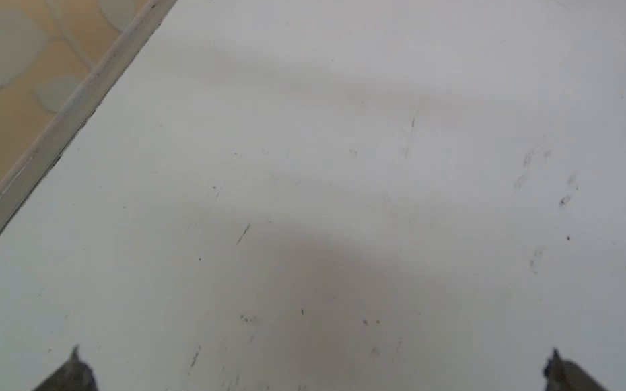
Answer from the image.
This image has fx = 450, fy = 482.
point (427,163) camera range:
27.5 cm
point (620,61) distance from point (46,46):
43.4 cm
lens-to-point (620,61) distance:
29.8 cm
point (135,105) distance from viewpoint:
32.4 cm
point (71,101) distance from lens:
39.4 cm
